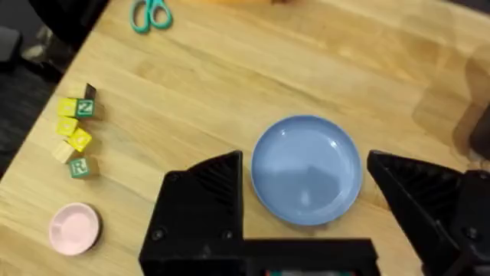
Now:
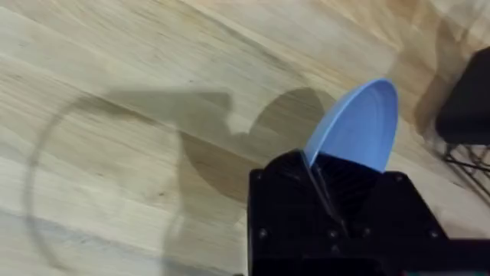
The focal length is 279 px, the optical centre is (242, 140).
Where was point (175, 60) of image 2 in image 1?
[244, 106]
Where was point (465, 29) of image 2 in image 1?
out of view
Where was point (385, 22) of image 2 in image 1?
[410, 66]
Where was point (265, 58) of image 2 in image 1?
[307, 101]
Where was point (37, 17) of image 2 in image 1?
[168, 87]
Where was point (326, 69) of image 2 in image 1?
[358, 105]
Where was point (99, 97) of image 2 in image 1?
[197, 131]
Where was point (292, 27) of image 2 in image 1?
[328, 78]
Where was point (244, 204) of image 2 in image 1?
hidden
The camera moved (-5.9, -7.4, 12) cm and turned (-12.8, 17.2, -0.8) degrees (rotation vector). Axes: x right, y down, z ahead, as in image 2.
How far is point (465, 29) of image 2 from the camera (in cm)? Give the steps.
Match in image 1: out of view, so can't triangulate
Estimated depth: about 44.4 cm
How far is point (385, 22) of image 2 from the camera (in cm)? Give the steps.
Match in image 1: (410, 66)
Lens distortion: small
Corrected for the turn = (410, 66) rotated by (12.8, -17.2, 0.8) degrees = (321, 10)
Parallax in x = 321 - 385 = -64 px
Pixels from centre = 321 - 242 = 79 px
Depth = (focal length * move right - pixels from centre * move ahead) / parallax = (279 * (-5.9) - 79 * 12) / (-64) = (-1646.1 - 948) / (-64) = -2594.1 / (-64) = 40.5 cm
